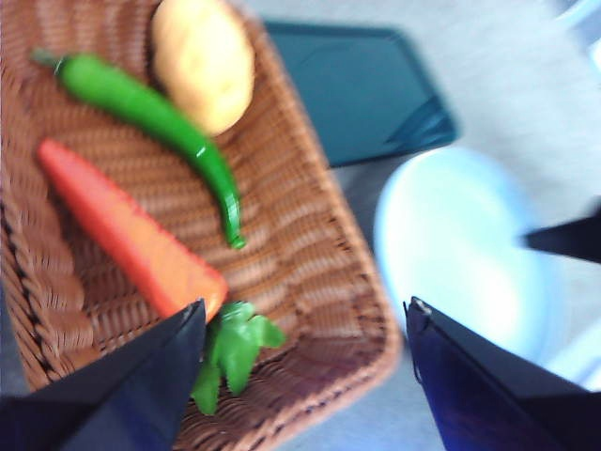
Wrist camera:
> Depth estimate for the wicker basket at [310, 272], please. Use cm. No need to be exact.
30 cm.
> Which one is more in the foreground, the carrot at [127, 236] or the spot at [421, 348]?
The spot at [421, 348].
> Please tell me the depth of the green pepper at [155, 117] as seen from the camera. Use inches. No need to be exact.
11 in.
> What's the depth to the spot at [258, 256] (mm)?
304 mm.
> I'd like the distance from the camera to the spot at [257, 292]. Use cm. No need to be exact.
29 cm.
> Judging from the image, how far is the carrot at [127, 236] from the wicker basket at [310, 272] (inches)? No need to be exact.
5 in.
